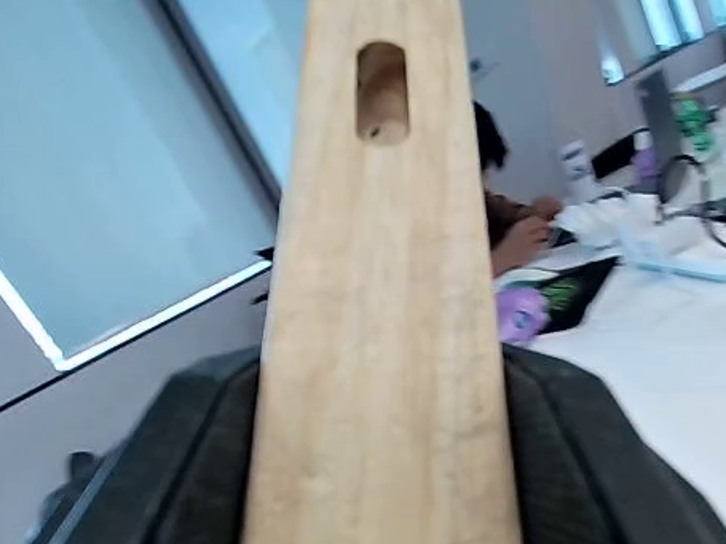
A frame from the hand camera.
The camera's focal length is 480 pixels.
### How far off is point <347, 284> from point <474, 445> in m? Reply in plain English.
The direct distance between point <474, 445> and point <347, 284> works out to 0.035 meters.

### i need the depth for point <380, 91>
[m] Reply in plain English.
From the lens, point <380, 91> is about 0.109 meters away.

### I want to know how far point <331, 530> is from the camera. [m] Reply in plain English.
In camera coordinates, point <331, 530> has a depth of 0.065 meters.

### what depth is point <476, 331> at
[m] Reply in plain English.
The distance between the lens and point <476, 331> is 0.080 meters.

### hey which is further back, point <347, 284> or point <699, 498>
Reply in plain English.
For point <347, 284> versus point <699, 498>, the deeper object is point <347, 284>.

